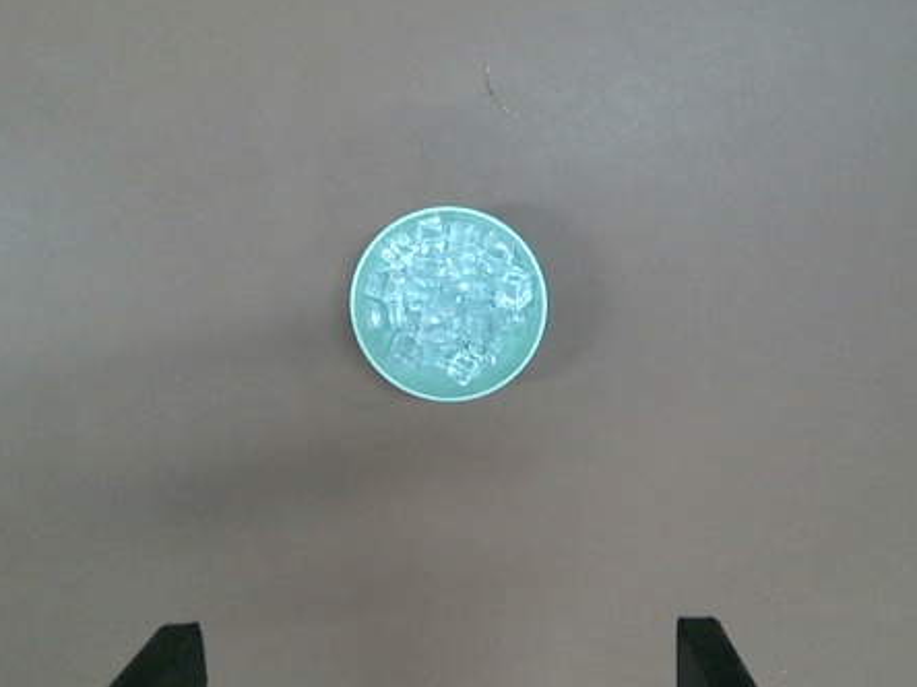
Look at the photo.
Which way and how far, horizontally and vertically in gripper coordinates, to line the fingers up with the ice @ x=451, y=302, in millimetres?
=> left by 16 millimetres, then up by 42 millimetres
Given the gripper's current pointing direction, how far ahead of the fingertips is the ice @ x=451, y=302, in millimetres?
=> about 410 millimetres
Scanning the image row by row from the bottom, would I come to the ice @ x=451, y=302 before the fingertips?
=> no
